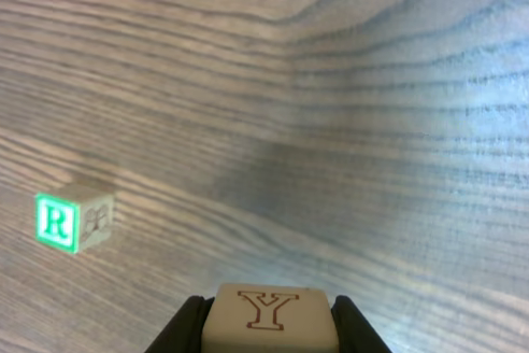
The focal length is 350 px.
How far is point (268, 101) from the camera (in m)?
0.178
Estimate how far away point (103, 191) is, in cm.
21.6
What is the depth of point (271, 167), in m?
0.184
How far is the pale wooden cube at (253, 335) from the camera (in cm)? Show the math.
Physical size ≈ 3.0 cm
Edge pixels: (202, 335), (337, 335)
Apparent size = 337 - 202 = 135 px
Distance = focal length · physical size / apparent size = 350 · 3.0 / 135 = 7.8 cm
